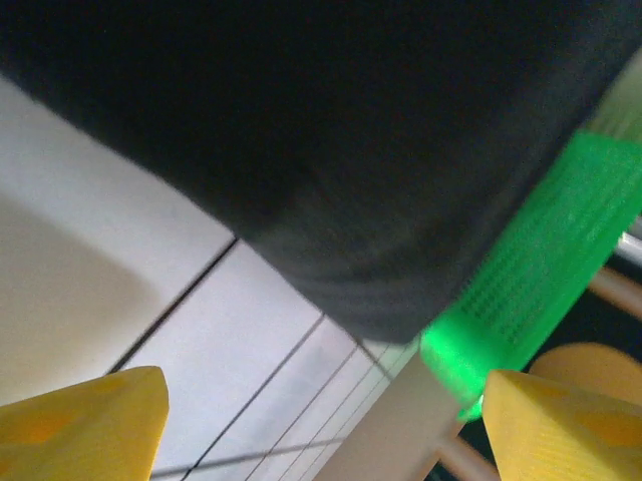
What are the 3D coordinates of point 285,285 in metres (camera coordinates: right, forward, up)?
(-0.013, 0.153, -0.016)

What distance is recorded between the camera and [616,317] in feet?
1.944

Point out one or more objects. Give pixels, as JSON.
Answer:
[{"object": "black t-shirt", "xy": [331, 140]}]

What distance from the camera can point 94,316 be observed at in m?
0.091

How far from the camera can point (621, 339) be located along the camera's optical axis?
0.580 meters

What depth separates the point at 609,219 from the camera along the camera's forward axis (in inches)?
14.64

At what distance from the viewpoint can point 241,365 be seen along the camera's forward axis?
16.3cm

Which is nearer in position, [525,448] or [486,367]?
[525,448]

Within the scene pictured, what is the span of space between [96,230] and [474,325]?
1.171ft

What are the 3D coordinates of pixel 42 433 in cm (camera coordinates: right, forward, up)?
(-5.0, 7.1, -3.5)

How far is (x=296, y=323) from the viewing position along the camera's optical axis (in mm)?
181

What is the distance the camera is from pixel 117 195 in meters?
0.078

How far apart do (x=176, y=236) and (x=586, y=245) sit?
39.4cm

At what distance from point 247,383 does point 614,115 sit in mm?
549

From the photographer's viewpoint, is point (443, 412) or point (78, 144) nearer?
point (78, 144)

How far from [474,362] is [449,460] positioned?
29.3cm

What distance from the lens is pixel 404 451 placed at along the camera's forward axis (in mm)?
579

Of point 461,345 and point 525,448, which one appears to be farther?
point 461,345
